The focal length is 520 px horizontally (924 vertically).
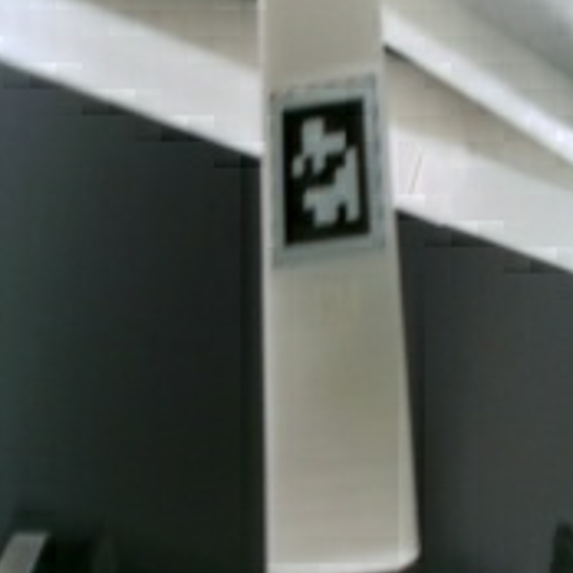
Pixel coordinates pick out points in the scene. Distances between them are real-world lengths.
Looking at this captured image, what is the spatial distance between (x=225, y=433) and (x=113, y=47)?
0.562ft

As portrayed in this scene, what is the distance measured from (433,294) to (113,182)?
165 mm

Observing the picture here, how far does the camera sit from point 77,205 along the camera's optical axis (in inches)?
10.49

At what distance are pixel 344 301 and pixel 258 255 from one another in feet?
0.50

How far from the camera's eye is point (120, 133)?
0.811ft

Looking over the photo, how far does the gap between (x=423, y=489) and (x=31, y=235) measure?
9.79 inches

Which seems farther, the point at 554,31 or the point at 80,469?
the point at 80,469

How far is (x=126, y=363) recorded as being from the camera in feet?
1.02

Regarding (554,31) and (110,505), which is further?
(110,505)

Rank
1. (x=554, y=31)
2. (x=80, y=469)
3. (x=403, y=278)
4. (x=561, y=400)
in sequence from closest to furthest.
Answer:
1. (x=554, y=31)
2. (x=403, y=278)
3. (x=561, y=400)
4. (x=80, y=469)

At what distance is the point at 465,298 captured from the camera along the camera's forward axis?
0.885 feet

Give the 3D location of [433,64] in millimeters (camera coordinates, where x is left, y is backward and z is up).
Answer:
(-53, -189, 46)

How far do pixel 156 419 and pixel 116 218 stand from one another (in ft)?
0.30

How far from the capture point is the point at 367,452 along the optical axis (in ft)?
0.37

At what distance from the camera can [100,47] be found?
197mm

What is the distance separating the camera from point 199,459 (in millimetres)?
345

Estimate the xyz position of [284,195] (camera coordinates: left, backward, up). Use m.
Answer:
(0.000, -0.126, 0.012)

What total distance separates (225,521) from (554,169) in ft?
0.83

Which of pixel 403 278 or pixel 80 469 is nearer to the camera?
pixel 403 278

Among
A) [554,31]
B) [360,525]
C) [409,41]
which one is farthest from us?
[554,31]

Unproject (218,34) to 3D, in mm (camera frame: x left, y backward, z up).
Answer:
(26, -201, 54)

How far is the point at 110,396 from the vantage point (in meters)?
0.33

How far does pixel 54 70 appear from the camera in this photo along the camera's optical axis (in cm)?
20.2
